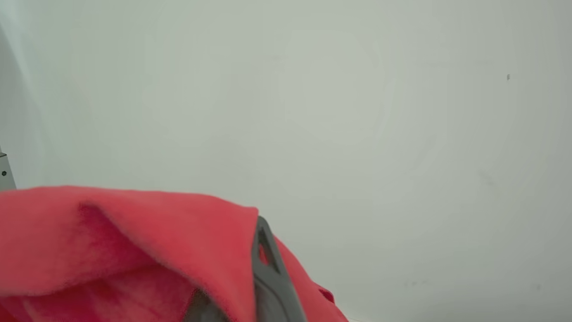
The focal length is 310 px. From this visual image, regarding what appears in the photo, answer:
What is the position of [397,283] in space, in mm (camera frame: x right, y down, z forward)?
(231, 254, 633)

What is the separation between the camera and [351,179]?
60.5 centimetres

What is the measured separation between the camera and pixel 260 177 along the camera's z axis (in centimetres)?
66.0

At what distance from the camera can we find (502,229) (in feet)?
1.804

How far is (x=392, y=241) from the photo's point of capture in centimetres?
61.4

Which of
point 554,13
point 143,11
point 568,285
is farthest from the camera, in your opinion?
point 143,11

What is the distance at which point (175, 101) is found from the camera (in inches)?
26.43

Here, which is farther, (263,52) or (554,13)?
(263,52)

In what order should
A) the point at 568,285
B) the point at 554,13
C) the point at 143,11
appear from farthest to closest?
the point at 143,11
the point at 568,285
the point at 554,13

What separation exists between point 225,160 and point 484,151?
0.474 metres

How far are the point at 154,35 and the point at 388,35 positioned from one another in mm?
454

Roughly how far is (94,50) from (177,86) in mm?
236

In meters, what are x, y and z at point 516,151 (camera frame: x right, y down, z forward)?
(0.359, -0.014, 0.516)

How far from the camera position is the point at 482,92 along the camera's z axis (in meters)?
0.511

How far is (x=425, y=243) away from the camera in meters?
0.595

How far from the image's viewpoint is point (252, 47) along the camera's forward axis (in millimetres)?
596

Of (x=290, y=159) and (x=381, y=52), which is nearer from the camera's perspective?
(x=381, y=52)

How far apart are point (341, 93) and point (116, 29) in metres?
0.506

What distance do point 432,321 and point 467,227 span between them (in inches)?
8.91

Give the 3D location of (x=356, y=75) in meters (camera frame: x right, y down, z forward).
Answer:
(0.115, -0.143, 0.557)

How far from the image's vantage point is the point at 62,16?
2.283 feet

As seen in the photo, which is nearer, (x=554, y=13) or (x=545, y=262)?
(x=554, y=13)

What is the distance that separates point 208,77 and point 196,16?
0.369 ft
